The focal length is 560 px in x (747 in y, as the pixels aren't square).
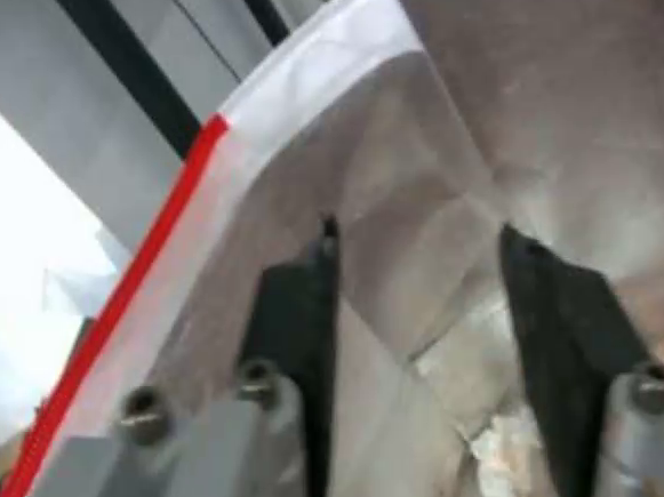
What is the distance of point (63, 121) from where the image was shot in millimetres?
842

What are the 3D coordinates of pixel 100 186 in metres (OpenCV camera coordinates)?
(-0.346, -0.069, 0.866)

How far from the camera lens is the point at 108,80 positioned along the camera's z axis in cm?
93.6

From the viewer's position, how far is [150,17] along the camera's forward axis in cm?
107.0

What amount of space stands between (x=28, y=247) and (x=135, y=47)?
0.279 metres

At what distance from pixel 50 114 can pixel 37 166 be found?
0.067 metres

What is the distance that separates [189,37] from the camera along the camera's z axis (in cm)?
115.5

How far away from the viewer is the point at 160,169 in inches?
38.72

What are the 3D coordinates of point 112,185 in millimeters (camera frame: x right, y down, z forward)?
(-336, -72, 887)

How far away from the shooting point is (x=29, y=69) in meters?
0.816

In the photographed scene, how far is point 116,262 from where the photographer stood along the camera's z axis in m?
0.783

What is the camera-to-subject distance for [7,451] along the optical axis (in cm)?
108.3

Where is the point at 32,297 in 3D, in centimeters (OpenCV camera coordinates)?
(-47.5, 6.0, 92.2)

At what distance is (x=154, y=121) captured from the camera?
0.897m
